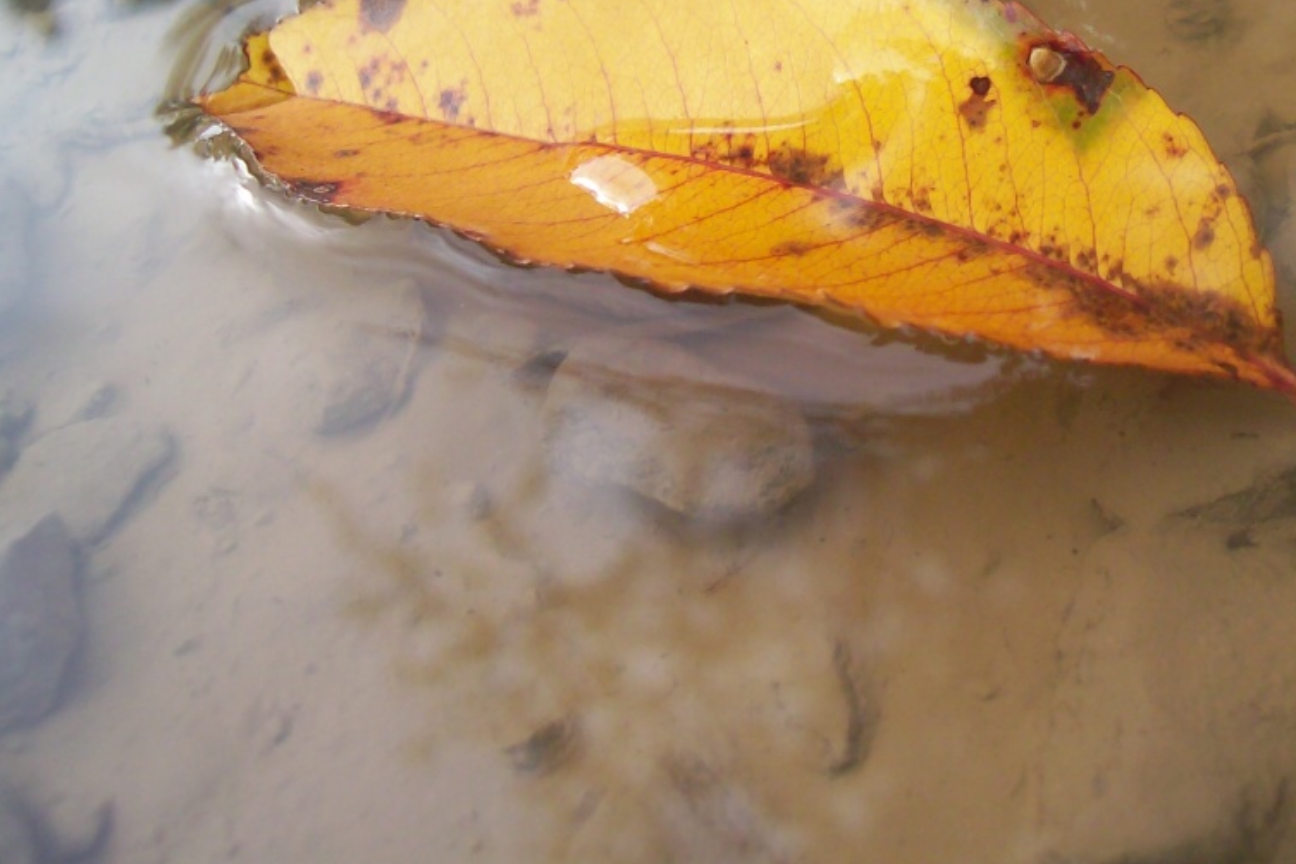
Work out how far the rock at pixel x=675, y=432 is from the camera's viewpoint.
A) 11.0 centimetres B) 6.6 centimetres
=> A
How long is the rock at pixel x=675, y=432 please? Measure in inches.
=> 0.8 inches
